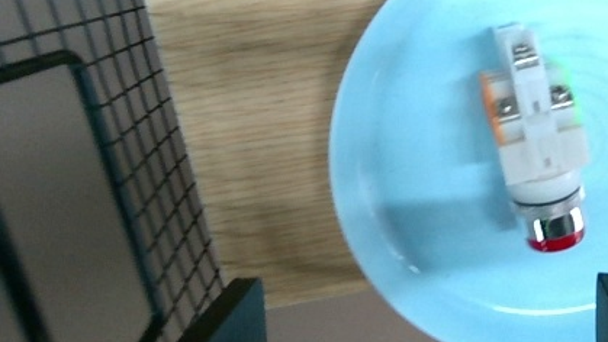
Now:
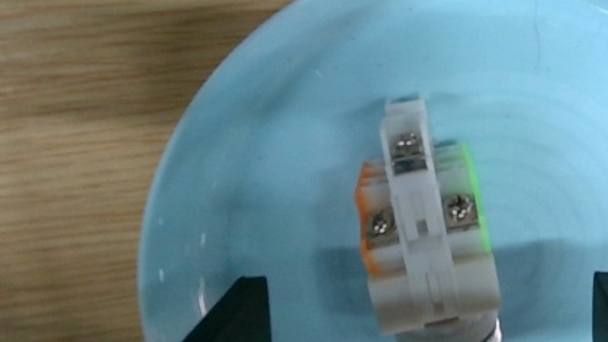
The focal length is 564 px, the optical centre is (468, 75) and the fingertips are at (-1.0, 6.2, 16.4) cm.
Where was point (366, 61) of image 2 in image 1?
[475, 1]
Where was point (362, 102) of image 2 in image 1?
[473, 31]
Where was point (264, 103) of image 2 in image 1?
[405, 35]
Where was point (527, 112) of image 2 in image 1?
[592, 33]
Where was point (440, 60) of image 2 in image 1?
out of view
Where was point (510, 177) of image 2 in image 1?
[580, 84]
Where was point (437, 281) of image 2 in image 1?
[547, 144]
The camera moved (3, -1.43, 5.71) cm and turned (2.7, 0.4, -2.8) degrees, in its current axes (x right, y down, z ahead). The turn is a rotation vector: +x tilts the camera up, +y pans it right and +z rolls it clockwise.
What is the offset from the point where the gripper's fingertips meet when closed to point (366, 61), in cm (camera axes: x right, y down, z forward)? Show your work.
Same point in image 1: (475, 1)
Lens distortion: small
With the camera's turn undone = (475, 1) rotated by (-2.7, -0.4, 2.8) degrees = (474, 28)
Parallax in x = 474 - 366 = 108 px
Pixels from centre = 474 - 468 = 6 px
Depth = (focal length · move right - pixels from centre · move ahead) / parallax = (564 · 3 - 6 · 5.71) / 108 = (1692 - 34.26) / 108 = 1657.74 / 108 = 15.3 cm
Right of the camera = (x - centre x) · depth / focal length = (366 - 468) · 15.3 / 564 = -2.8 cm
Down from the camera = (y - centre y) · depth / focal length = (61 - 75) · 15.3 / 564 = -0.4 cm
Offset = (right, down, depth) - fingertips = (-2.8, -0.4, 15.3) - (-1.0, 6.2, 16.4) = (-1.8, -6.6, -1.1) cm
Between the fingers? no
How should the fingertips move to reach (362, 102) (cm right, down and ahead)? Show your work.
Same point in image 1: (473, 31)
Lens distortion: small
With the camera's turn undone = (473, 31) rotated by (-2.7, -0.4, 2.8) degrees = (471, 58)
Parallax in x = 471 - 362 = 109 px
Pixels from centre = 471 - 468 = 3 px
Depth = (focal length · move right - pixels from centre · move ahead) / parallax = (564 · 3 - 3 · 5.71) / 109 = (1692 - 17.13) / 109 = 1674.87 / 109 = 15.4 cm
Right of the camera = (x - centre x) · depth / focal length = (362 - 468) · 15.4 / 564 = -2.9 cm
Down from the camera = (y - centre y) · depth / focal length = (102 - 75) · 15.4 / 564 = 0.7 cm
Offset = (right, down, depth) - fingertips = (-2.9, 0.7, 15.4) - (-1.0, 6.2, 16.4) = (-1.9, -5.5, -1.0) cm
Between the fingers? no
